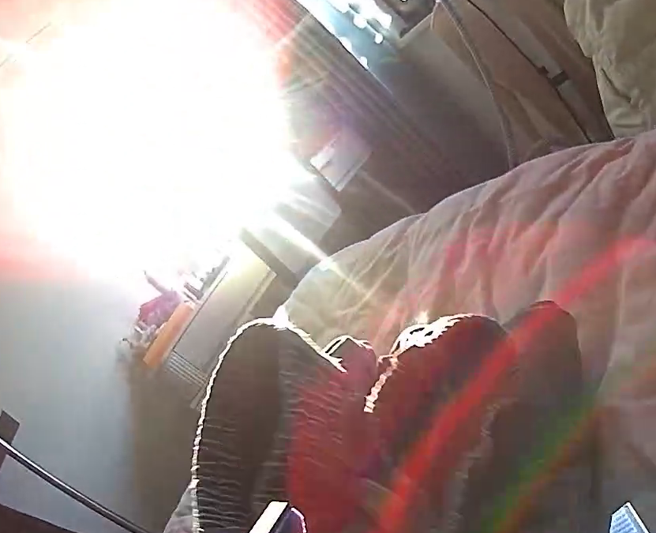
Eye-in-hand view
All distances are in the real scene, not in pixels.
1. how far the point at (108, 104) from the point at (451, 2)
Estimated: 130 centimetres.
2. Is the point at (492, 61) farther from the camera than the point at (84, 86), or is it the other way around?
The more distant is the point at (84, 86).
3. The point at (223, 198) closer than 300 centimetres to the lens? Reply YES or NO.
YES
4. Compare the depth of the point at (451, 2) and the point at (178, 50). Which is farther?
That would be the point at (178, 50).
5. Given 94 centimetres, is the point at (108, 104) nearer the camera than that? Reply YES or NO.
NO
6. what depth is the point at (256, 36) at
About 167 centimetres from the camera.
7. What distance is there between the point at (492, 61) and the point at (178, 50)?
They're about 123 centimetres apart.
